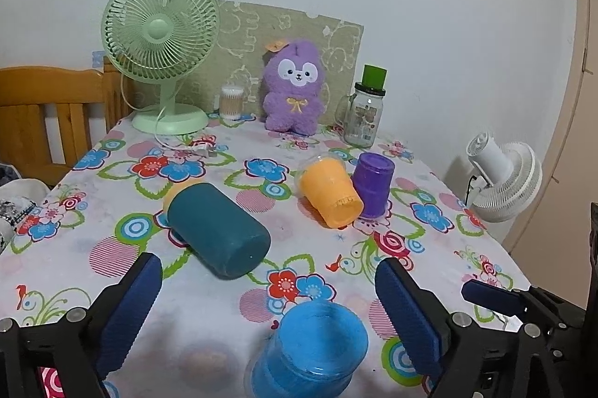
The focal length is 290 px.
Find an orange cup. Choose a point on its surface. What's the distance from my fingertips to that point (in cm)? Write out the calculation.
Where the fingertips would meet: at (265, 250), depth ≈ 13.1 cm
Orange cup: at (324, 182), depth ≈ 35.3 cm
Ahead = object depth - fingertip depth = 35.3 - 13.1 = 22.2 cm
Right of the fingertips ≈ 7.3 cm
Down from the fingertips ≈ -2.7 cm
Total distance = √(ahead² + right² + down²) = √(22.2² + 7.3² + (-2.7)²) = 23.5 cm
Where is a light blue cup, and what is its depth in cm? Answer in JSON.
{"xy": [306, 365], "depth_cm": 12.2}
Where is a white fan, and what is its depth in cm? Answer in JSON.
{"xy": [508, 182], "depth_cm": 63.0}
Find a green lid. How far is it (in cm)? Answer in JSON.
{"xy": [374, 75], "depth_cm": 56.1}
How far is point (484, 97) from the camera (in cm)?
74.2
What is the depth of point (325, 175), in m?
0.357
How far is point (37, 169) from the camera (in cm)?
68.8
